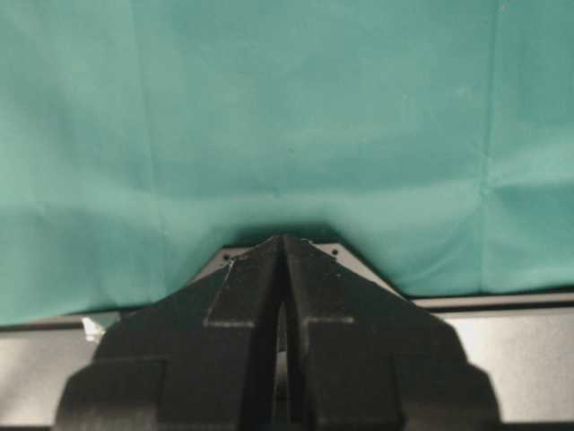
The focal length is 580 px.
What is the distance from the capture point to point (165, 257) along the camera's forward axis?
21.9cm

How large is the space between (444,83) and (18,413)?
0.688 ft

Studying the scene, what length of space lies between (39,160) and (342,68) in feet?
0.36

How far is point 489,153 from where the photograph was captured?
19.9cm

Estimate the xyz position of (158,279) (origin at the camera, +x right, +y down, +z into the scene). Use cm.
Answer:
(-4.8, 2.1, 22.3)

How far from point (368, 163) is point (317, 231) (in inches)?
1.22

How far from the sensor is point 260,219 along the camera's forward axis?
211 millimetres

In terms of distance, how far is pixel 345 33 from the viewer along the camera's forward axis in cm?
18.4

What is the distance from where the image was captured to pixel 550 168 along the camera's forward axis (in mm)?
201

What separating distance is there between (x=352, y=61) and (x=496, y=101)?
0.163ft

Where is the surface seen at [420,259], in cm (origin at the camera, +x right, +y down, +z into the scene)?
(5.0, 1.3, 21.4)

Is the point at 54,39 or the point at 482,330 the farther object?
the point at 482,330

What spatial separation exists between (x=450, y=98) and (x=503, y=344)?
98mm

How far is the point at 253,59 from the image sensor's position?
18.8 centimetres

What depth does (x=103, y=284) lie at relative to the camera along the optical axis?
22.5 cm

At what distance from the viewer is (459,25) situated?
0.600 feet

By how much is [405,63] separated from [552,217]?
3.07 inches

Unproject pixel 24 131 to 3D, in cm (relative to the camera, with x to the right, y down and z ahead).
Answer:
(-8.9, -3.2, 20.1)

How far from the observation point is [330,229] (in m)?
0.21
